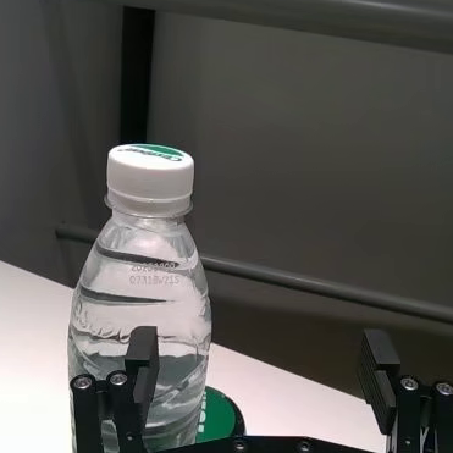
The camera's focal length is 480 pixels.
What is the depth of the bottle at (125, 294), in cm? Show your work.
True span ≈ 5.3 cm
Endpoints: (75, 289), (209, 304)
Span in the image = sqrt((209 - 75)^2 + (304 - 289)^2) = 135 px
Distance = focal length * true span / span in the image = 480 * 5.3 / 135 = 18.8 cm
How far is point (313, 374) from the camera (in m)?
0.96
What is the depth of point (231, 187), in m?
0.83
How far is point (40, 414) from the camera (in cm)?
35.0
